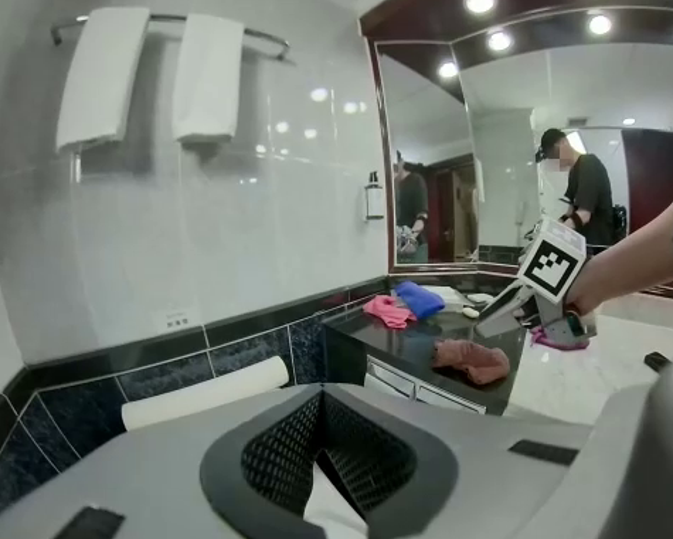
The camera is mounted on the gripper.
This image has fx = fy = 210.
Prompt: Quick one: the spot at pixel (x=371, y=444) or the spot at pixel (x=483, y=209), which is farther out from the camera?
Response: the spot at pixel (x=483, y=209)

Prompt: Quick one: the spot at pixel (x=295, y=264) or the spot at pixel (x=437, y=291), which is farther out from the camera?
Response: the spot at pixel (x=437, y=291)

Prompt: Quick one: the spot at pixel (x=254, y=343) or the spot at pixel (x=386, y=328), which is farther out from the camera?
Response: the spot at pixel (x=386, y=328)

Prompt: depth of the spot at pixel (x=357, y=378)
Use m.
Response: 0.595 m

Prompt: Can you measure the spot at pixel (x=254, y=343) to the spot at pixel (x=295, y=264)? Use m.
Response: 0.246 m

Prompt: In the actual world, the spot at pixel (x=386, y=328) is how far from the spot at pixel (x=357, y=378)? Use m.
Response: 0.171 m

